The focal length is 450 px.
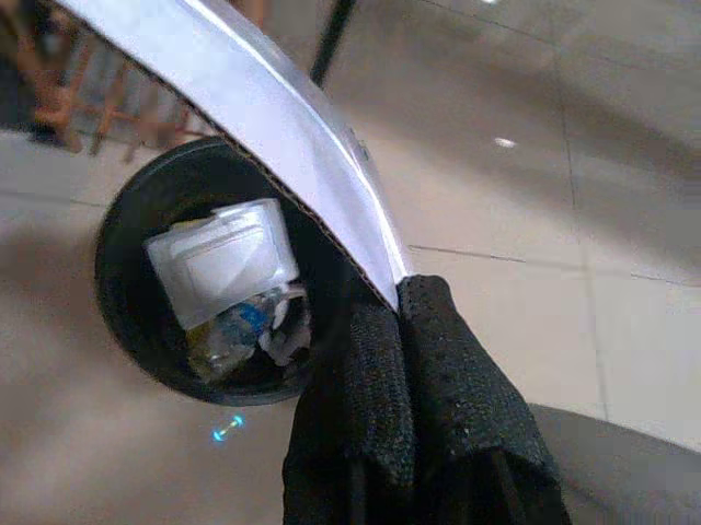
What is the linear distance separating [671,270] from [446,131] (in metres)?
0.563

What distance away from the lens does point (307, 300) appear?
557mm

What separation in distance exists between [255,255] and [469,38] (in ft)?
2.105

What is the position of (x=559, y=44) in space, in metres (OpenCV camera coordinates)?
(0.433, -0.457, 0.941)

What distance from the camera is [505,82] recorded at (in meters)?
0.877

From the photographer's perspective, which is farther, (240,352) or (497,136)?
(497,136)

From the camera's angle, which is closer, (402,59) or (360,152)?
(360,152)

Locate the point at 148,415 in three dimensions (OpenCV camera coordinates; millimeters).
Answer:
(-246, 186, 533)

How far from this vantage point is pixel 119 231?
429 millimetres

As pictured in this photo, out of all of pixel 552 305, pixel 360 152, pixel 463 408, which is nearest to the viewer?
pixel 463 408

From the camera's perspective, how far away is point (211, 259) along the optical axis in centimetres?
49.4

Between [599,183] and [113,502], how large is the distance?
969 mm

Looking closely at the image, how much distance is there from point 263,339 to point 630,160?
86.2cm

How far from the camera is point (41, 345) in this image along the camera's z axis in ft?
1.695

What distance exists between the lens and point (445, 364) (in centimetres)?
6.5

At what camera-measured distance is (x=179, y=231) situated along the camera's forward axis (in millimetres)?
488

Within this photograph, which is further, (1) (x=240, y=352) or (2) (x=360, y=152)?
(1) (x=240, y=352)

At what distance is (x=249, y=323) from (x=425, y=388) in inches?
18.80

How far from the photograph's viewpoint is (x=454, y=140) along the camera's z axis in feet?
2.689

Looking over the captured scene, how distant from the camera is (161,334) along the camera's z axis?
0.514 metres

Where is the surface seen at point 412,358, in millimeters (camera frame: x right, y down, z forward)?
(9, 15, 68)

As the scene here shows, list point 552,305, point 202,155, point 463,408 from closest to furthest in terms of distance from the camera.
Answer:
1. point 463,408
2. point 202,155
3. point 552,305

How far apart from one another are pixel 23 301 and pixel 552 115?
0.937 m
